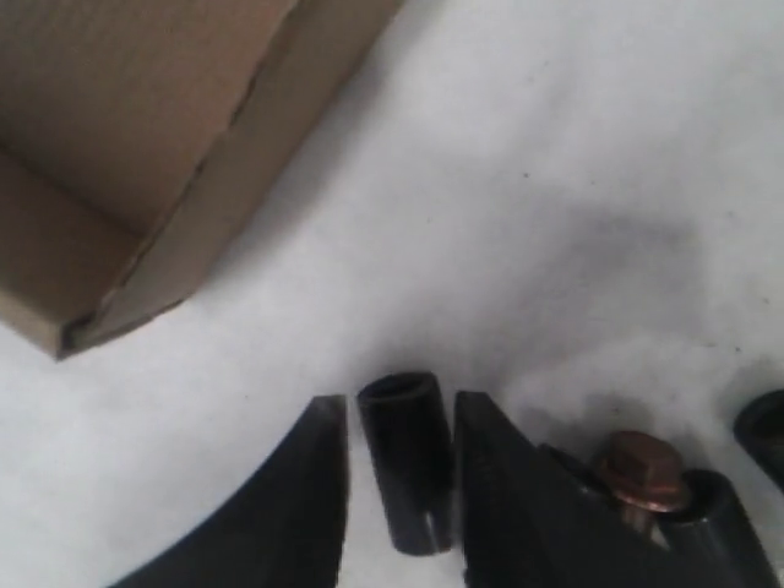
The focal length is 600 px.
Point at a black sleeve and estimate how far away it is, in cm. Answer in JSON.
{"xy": [409, 471], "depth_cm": 11.7}
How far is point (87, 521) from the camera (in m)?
0.145
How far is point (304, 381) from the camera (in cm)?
14.5
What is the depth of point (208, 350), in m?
0.143
